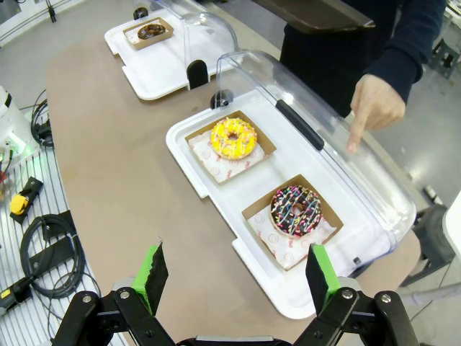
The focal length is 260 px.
**If one person said the sprinkled chocolate donut @ (151, 30) is left of the yellow donut @ (234, 138) and another said the yellow donut @ (234, 138) is left of the sprinkled chocolate donut @ (151, 30), which claim would be right, the first claim or the second claim?**
The first claim

**Which would be the incorrect pick if the instruction was 'take the one on the left in this view', the yellow donut @ (234, 138) or the sprinkled chocolate donut @ (151, 30)?**
The yellow donut

